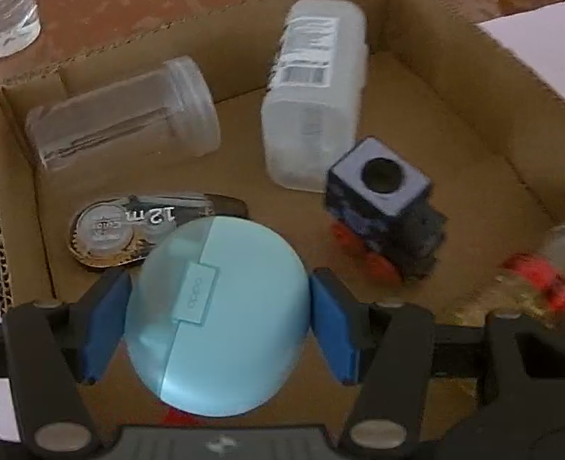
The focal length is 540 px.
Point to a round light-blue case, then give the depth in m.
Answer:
(217, 317), 0.136 m

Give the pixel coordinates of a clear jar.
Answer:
[122, 119]

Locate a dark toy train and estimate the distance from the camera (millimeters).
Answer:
(381, 219), 201 millimeters

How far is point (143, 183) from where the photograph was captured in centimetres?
27.1

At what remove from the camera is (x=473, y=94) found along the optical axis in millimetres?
281

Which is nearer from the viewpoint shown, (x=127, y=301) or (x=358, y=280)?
(x=127, y=301)

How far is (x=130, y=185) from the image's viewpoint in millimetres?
269

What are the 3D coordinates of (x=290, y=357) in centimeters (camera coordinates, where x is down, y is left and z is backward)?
(3.4, -0.3, -13.9)

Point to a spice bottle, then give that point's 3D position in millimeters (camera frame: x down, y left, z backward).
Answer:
[561, 264], at (17, -111, -193)

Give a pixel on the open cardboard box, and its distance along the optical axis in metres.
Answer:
[545,92], 0.228 metres

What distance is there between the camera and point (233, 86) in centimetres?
30.5

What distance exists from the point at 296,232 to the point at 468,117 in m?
0.126

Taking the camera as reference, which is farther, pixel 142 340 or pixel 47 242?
pixel 47 242

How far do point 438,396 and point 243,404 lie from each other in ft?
0.352

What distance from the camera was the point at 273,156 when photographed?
25.2 centimetres

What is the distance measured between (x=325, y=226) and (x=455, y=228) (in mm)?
65

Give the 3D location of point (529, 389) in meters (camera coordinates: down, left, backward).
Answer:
(0.025, -0.037, -0.072)

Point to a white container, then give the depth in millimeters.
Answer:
(312, 92), 222 millimeters

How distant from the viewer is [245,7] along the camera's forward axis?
0.270 meters

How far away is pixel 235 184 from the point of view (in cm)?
27.3

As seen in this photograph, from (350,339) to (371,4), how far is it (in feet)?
0.836

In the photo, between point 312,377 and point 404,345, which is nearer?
point 404,345

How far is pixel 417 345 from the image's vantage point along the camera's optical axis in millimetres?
90
